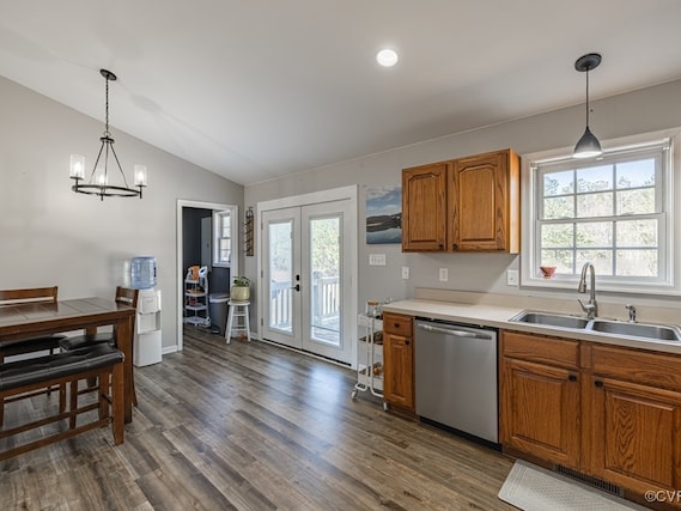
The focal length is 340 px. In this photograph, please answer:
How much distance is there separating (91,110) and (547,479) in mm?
5379

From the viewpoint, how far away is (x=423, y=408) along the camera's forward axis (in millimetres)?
2675

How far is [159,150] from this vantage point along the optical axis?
446 centimetres

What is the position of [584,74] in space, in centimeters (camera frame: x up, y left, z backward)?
(119, -161, -224)

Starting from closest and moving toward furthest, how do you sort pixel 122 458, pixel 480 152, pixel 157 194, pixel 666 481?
pixel 666 481 → pixel 122 458 → pixel 480 152 → pixel 157 194

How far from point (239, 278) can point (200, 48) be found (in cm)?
339

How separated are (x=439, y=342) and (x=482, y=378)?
14.4 inches

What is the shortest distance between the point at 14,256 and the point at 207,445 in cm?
299

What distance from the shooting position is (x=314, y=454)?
232cm

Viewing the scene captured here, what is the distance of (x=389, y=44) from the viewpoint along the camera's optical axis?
2.21 meters

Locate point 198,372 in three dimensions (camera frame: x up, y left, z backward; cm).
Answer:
(-134, 163, -383)

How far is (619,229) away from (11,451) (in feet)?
14.0

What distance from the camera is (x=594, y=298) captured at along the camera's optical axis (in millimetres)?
2394

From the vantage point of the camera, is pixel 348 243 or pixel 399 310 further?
pixel 348 243

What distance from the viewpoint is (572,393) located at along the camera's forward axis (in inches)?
80.2

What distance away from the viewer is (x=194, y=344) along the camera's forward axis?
5015 mm

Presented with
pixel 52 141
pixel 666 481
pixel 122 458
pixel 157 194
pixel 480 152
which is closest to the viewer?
pixel 666 481

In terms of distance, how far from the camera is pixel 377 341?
3.21 meters

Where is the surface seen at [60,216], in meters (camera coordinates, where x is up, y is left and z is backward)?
(0.44, 3.14, -3.73)

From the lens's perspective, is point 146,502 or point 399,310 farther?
point 399,310

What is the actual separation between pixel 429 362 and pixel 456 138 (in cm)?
202

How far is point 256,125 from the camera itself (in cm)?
352

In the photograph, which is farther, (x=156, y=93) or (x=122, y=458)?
(x=156, y=93)
